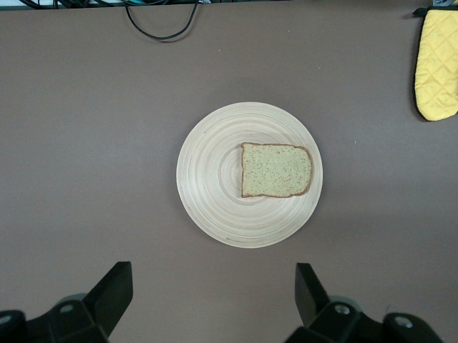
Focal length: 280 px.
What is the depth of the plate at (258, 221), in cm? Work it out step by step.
Physical span ≈ 30.2 cm
Opposite edges: (184, 207), (315, 142)
Apparent span = √((315 - 184)² + (207 - 142)²) = 146 px
Distance from the camera = focal length · physical span / apparent span = 280 · 30.2 / 146 = 57.9 cm
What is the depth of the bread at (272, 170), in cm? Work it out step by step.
Physical span ≈ 14.2 cm
Opposite edges: (242, 170), (312, 170)
Apparent span = 312 - 242 = 70 px
Distance from the camera = focal length · physical span / apparent span = 280 · 14.2 / 70 = 56.8 cm
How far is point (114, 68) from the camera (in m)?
0.610
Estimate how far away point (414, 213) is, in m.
0.606
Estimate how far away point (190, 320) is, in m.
0.626
